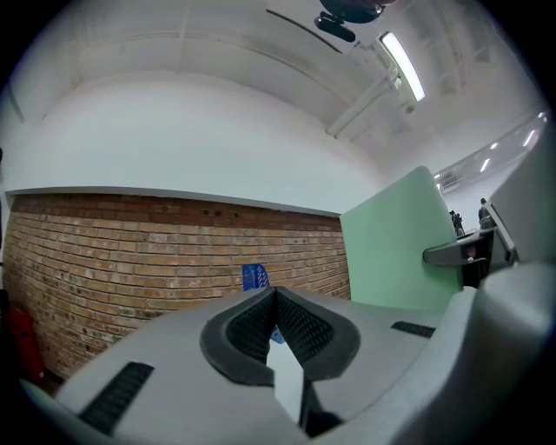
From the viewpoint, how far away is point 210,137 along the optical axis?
72.8 cm

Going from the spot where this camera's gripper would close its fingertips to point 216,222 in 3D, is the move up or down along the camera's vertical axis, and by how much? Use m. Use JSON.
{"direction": "up", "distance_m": 0.060}

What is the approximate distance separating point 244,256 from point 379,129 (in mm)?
3219

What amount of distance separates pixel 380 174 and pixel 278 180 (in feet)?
9.783

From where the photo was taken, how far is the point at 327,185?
1.175 metres

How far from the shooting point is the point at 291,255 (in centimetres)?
92.7

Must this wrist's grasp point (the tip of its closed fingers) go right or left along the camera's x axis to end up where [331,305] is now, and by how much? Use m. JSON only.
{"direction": "right", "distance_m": 0.027}

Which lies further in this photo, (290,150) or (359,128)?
(359,128)

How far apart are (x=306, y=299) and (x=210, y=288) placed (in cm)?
72.3

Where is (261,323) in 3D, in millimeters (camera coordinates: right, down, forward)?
(-11, 74, 83)

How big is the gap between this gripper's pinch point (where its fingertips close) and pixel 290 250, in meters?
0.842

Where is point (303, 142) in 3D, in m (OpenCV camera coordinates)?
(0.282, -0.834, 1.226)

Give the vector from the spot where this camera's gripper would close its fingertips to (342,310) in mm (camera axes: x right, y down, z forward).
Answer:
(31, -2, -46)

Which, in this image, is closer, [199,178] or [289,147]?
[199,178]

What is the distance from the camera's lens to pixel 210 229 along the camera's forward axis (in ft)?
2.362

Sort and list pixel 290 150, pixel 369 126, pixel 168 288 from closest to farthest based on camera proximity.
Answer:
pixel 168 288 → pixel 290 150 → pixel 369 126

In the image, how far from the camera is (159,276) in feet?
1.684

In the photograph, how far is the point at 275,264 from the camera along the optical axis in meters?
0.847

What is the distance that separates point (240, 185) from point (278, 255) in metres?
0.517

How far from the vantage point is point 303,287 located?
2.931 ft

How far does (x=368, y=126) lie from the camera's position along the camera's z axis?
1.827 m

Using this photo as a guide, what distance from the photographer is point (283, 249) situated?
91.0 cm

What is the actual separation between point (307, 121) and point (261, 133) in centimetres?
96.5

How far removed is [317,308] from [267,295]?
40mm

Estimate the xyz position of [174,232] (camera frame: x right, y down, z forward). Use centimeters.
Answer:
(-56.3, 5.2, 61.6)

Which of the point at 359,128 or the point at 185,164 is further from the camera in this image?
the point at 359,128

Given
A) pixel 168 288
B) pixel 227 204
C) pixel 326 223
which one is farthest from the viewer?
pixel 326 223
